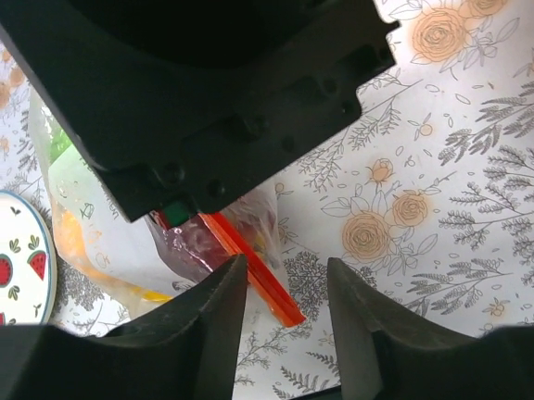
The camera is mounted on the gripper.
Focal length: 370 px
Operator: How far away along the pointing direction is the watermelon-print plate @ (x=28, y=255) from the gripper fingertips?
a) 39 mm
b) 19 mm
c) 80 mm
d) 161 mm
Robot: d) 161 mm
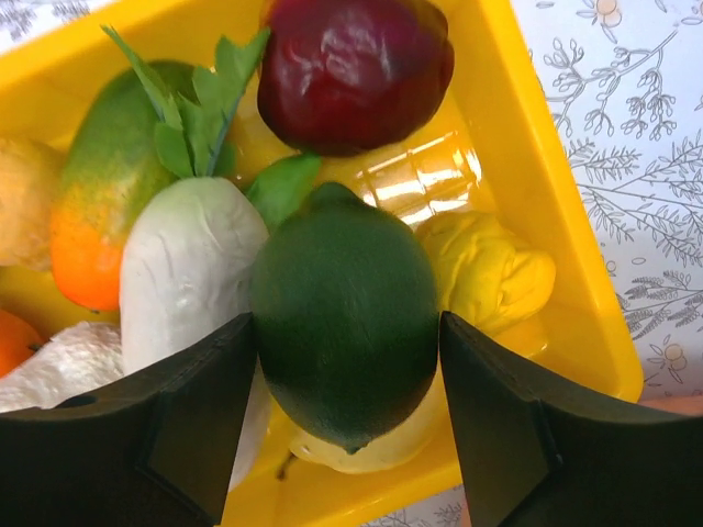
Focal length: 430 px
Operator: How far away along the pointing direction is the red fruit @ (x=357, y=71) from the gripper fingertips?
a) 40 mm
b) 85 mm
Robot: b) 85 mm
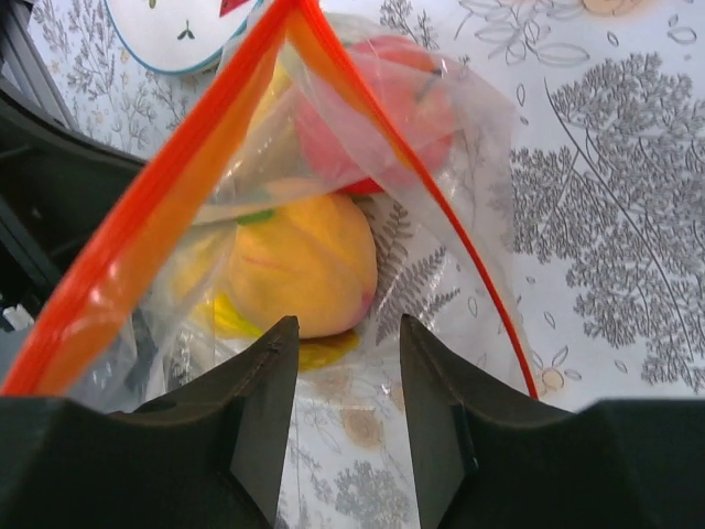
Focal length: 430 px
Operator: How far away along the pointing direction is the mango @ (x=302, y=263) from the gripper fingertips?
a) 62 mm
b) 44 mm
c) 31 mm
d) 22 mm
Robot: b) 44 mm
